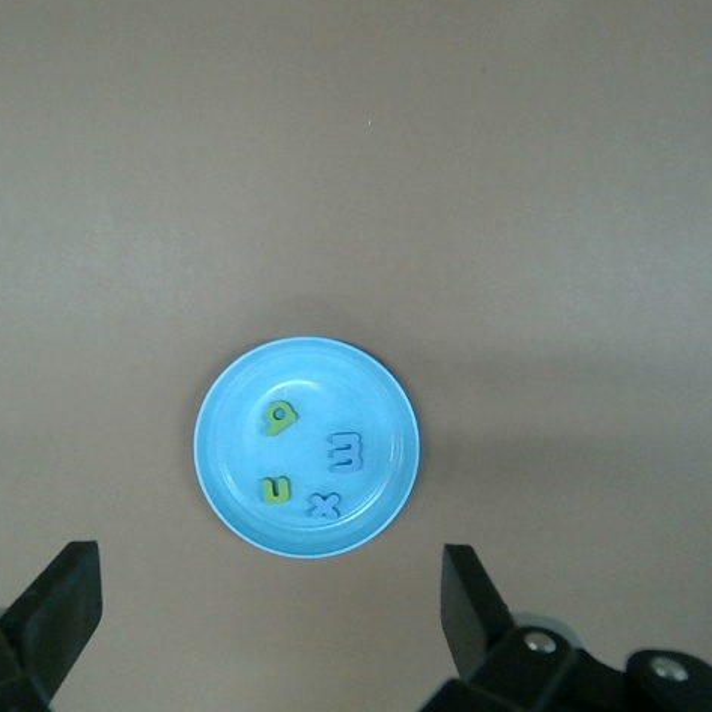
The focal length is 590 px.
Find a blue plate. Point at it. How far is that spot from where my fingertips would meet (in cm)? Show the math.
Where the fingertips would meet: pixel (270, 577), depth: about 16.4 cm
Blue plate: pixel (307, 434), depth: about 53.7 cm
Ahead = object depth - fingertip depth = 53.7 - 16.4 = 37.3 cm
Right of the fingertips: about 1.1 cm
Down from the fingertips: about 0.8 cm
Total distance = sqrt(ahead^2 + right^2 + down^2) = sqrt(37.3^2 + 1.1^2 + 0.8^2) = 37.3 cm
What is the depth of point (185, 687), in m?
0.563
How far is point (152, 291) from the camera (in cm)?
53.5
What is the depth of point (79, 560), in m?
0.138
